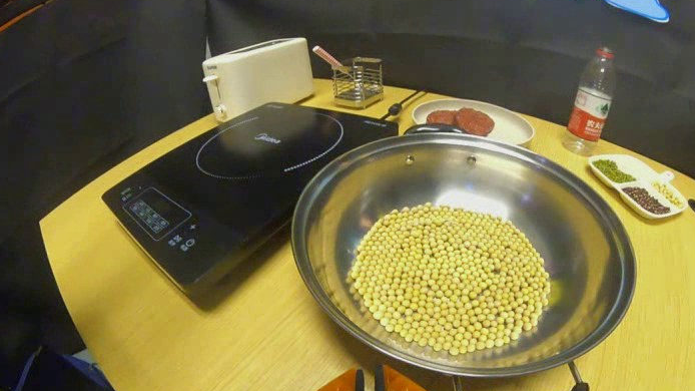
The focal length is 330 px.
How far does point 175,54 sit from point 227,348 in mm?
1102

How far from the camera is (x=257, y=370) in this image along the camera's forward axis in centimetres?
19.7

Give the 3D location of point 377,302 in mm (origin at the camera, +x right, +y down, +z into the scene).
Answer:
(22, 92, 232)

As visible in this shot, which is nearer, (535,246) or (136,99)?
(535,246)

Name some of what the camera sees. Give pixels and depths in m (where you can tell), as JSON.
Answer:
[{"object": "desk", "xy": [200, 355], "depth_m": 0.207}, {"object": "plate", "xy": [512, 124], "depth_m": 0.529}, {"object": "divided dish", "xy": [636, 182]}, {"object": "toaster", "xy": [256, 73], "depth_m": 0.559}, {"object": "cooktop", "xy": [241, 172], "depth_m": 0.347}, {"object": "pot", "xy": [464, 249], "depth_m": 0.270}]

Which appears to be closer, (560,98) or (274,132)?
(274,132)

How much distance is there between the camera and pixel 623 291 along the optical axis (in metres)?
0.15

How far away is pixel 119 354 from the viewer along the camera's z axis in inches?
7.98

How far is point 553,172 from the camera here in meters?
0.27

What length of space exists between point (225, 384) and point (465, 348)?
17.9 centimetres

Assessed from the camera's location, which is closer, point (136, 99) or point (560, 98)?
point (560, 98)

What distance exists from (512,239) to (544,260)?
1.56 inches

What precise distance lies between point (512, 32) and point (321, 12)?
46.8 centimetres

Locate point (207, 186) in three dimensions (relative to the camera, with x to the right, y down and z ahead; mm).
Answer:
(-152, -15, 329)

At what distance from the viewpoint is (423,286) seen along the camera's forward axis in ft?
0.79

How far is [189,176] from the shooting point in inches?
13.83

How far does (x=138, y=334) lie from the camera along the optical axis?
222mm

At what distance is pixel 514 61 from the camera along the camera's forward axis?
0.56 meters
